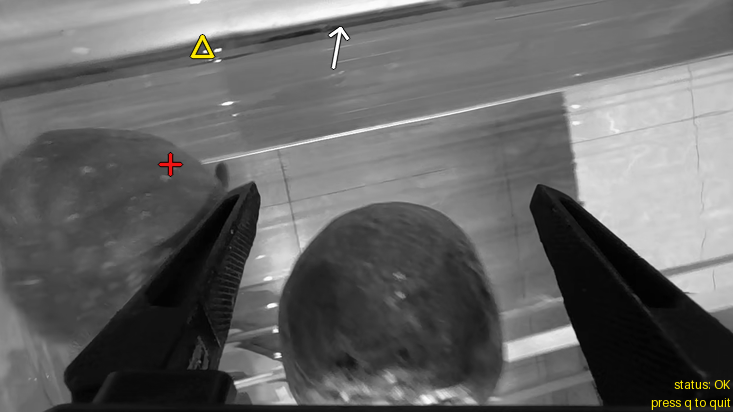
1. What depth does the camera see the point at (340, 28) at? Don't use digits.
twenty-three centimetres
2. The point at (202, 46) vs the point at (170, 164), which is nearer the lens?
the point at (170, 164)
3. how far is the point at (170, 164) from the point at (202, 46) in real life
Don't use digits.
fourteen centimetres
